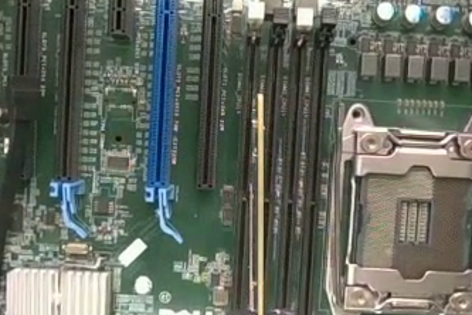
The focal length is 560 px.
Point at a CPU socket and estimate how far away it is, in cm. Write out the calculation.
Location: (413, 193)
Opposite edges: (408, 314), (416, 131)
Size in pixels = √((416 - 408)² + (314 - 131)²) = 183 px
True size ≈ 8.3 cm
Distance = focal length · true size / size in pixels = 560 · 8.3 / 183 = 25.4 cm
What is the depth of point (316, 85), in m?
0.25
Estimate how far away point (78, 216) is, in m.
0.25
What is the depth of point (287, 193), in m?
0.25
